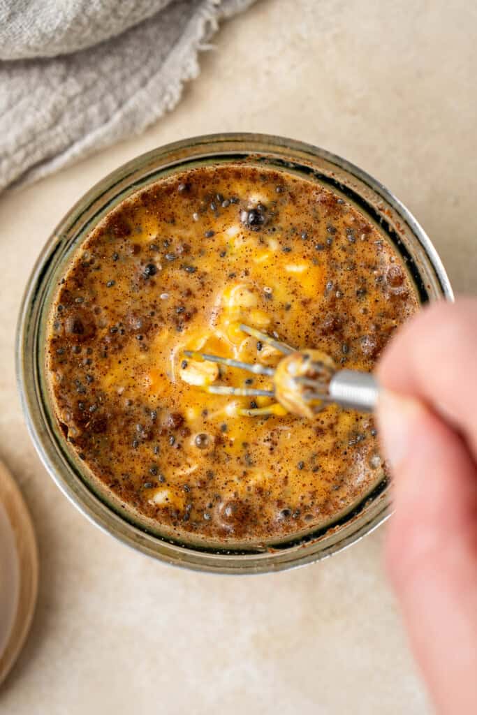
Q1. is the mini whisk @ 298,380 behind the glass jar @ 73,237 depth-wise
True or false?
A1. false

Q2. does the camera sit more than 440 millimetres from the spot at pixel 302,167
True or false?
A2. false

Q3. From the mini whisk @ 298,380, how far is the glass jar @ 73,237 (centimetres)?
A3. 7.7 centimetres

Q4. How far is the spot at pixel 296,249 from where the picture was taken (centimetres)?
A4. 25.0 centimetres

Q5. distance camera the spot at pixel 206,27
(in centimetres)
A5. 27.9 centimetres

